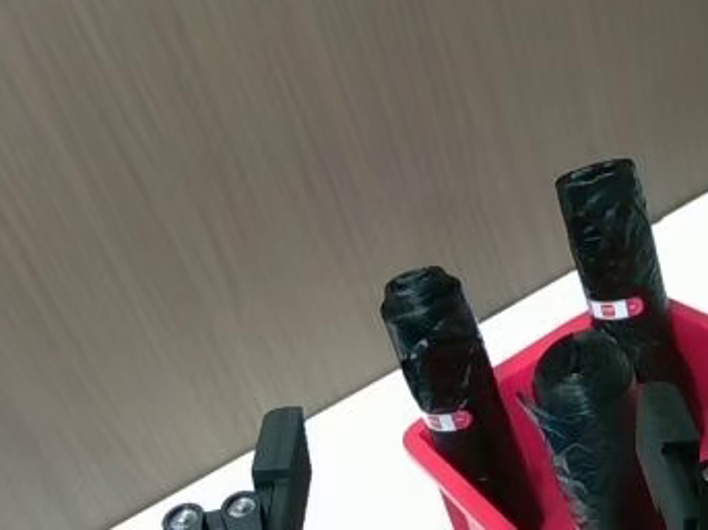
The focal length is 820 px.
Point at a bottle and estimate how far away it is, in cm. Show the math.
Pixel: (428, 320)
Edges: (423, 419), (499, 392)
Apparent size = sqrt((499 - 423)^2 + (419 - 392)^2) = 81 px
Real size: about 4.0 cm
Distance from the camera = focal length * real size / apparent size = 820 * 4.0 / 81 = 40.5 cm
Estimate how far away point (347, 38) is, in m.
0.56
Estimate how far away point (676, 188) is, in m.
0.72
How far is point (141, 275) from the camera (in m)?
0.53
